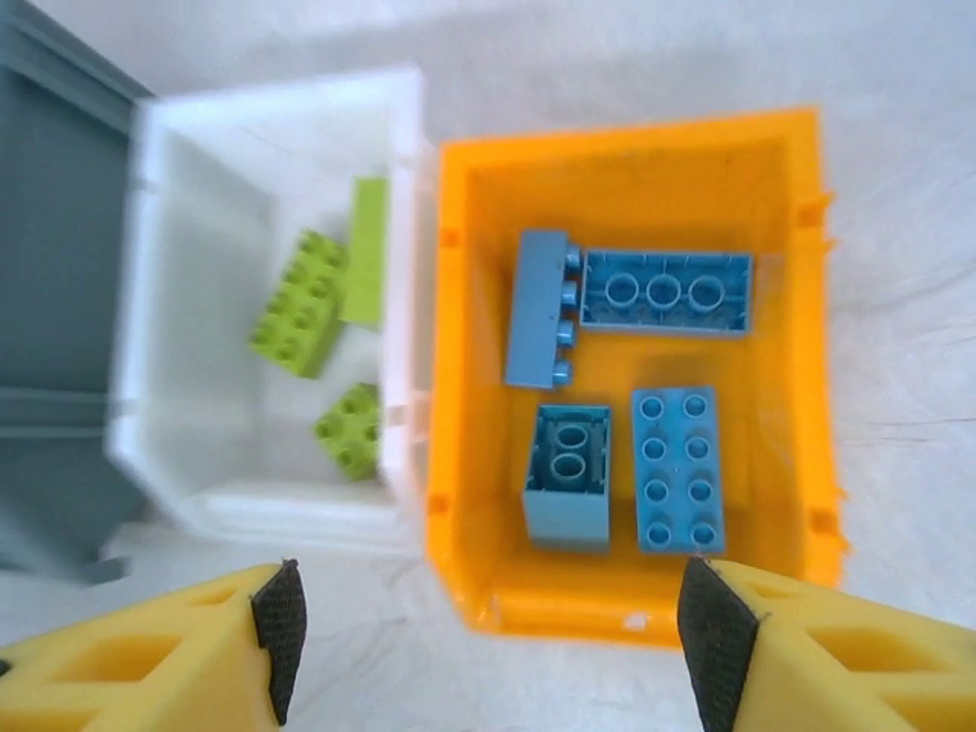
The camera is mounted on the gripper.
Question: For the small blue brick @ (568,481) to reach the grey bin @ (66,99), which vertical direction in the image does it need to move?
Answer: Up.

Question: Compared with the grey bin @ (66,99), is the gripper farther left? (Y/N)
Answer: N.

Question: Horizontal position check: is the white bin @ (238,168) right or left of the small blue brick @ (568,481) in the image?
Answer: Left.

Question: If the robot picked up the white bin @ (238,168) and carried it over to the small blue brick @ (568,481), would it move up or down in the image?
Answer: Down.

